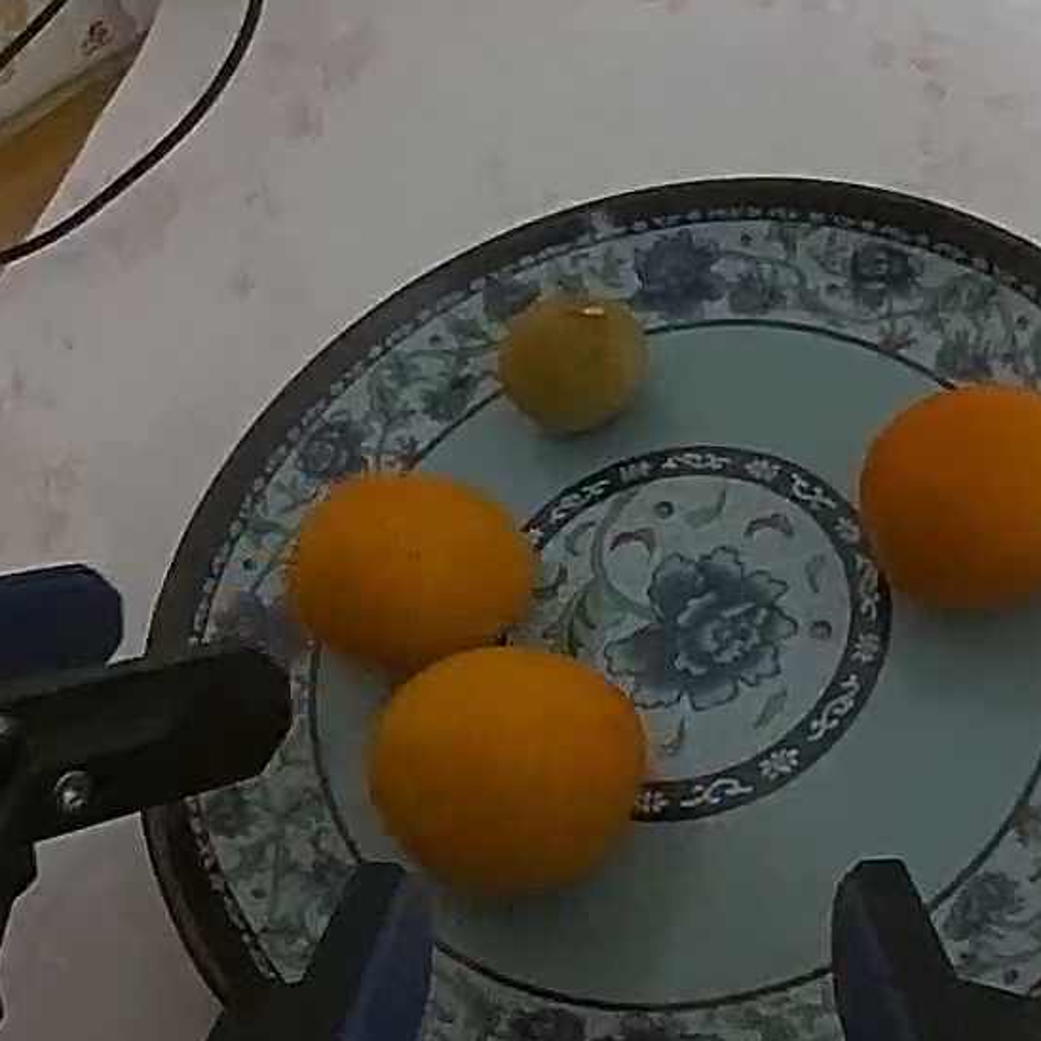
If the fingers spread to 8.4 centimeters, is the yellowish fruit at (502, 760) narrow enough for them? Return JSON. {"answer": true}
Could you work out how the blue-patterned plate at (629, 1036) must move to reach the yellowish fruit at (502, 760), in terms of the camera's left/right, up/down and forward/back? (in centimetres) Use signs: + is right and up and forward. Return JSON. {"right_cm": -1.6, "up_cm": 3.8, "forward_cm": -0.1}
